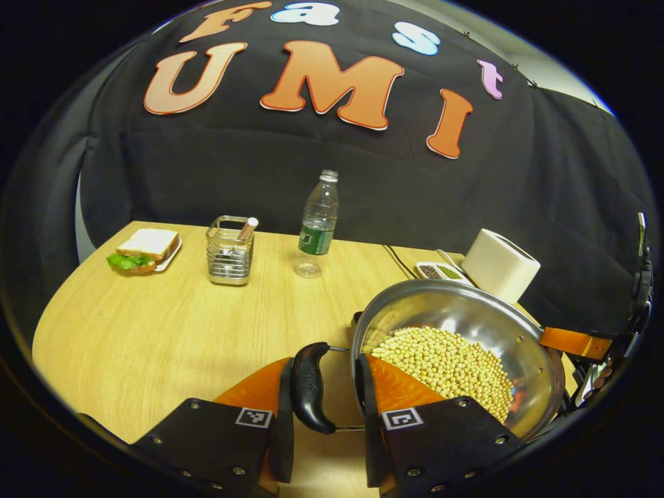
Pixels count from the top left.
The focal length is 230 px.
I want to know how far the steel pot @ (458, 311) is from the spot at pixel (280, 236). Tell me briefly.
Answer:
Somewhere around 19.0 inches.
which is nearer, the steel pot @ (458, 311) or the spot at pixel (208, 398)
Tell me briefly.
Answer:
Should be the spot at pixel (208, 398).
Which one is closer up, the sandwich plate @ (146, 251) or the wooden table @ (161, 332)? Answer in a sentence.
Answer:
The wooden table is closest.
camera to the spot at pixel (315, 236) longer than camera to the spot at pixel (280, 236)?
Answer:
no
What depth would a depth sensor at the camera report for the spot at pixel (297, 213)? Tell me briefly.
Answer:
Maybe 26.5 inches.
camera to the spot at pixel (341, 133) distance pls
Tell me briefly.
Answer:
Close to 21.8 inches.
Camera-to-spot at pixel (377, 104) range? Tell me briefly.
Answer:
Looks like 20.1 inches.
